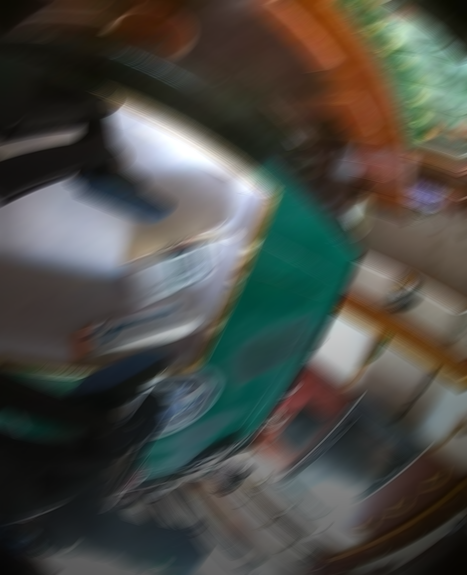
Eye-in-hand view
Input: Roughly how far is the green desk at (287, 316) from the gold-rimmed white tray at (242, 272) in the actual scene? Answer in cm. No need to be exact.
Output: About 21 cm, straight-line.
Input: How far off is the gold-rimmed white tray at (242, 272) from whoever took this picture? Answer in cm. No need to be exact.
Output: Estimated at 24 cm.
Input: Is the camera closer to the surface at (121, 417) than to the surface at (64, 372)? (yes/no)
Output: yes
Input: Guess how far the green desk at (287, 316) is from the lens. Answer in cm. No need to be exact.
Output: It's roughly 41 cm from the lens.
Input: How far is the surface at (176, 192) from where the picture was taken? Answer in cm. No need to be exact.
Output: It's 19 cm away.
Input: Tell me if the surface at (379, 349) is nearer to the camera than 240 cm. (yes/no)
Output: yes
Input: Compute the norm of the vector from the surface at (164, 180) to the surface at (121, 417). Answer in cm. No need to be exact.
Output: Just about 19 cm.
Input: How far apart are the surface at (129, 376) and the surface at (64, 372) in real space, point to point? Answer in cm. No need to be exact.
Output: My estimate is 14 cm.
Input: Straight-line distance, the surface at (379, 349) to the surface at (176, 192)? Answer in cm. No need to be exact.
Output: Close to 152 cm.
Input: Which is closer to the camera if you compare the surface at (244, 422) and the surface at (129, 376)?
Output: The surface at (129, 376) sits closer.
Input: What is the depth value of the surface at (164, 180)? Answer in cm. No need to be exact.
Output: Around 18 cm.
